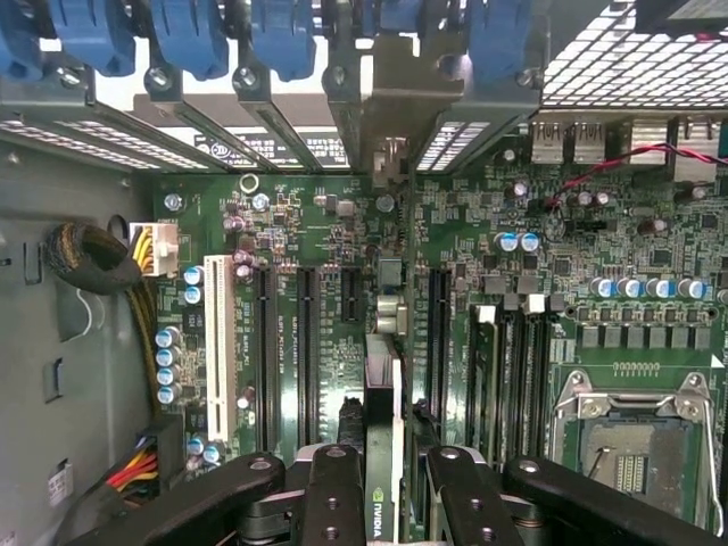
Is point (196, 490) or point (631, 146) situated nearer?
point (196, 490)

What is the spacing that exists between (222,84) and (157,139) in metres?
0.05

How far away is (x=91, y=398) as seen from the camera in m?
0.18

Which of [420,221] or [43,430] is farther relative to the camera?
[420,221]

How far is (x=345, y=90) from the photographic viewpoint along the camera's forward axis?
101 mm

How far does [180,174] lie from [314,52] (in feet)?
0.46

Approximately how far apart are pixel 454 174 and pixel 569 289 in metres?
0.08

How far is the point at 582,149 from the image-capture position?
0.616 ft

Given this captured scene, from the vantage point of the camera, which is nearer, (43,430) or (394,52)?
(394,52)

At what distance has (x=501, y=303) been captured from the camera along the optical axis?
0.651ft

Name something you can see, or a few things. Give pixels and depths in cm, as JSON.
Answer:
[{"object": "gpu", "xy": [381, 456], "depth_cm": 12.8}, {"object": "green motherboard", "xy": [319, 246], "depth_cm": 21.2}, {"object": "blue clips", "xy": [188, 40], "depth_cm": 8.7}]

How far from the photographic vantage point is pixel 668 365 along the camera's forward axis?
21.1 centimetres

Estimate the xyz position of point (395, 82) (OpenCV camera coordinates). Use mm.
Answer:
(7, -44, 100)

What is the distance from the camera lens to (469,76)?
0.319 ft

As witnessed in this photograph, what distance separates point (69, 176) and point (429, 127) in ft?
0.44

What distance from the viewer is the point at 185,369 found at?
8.53 inches

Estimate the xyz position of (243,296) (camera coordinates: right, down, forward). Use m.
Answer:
(-0.057, 0.009, 0.213)

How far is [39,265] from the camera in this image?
0.15 metres
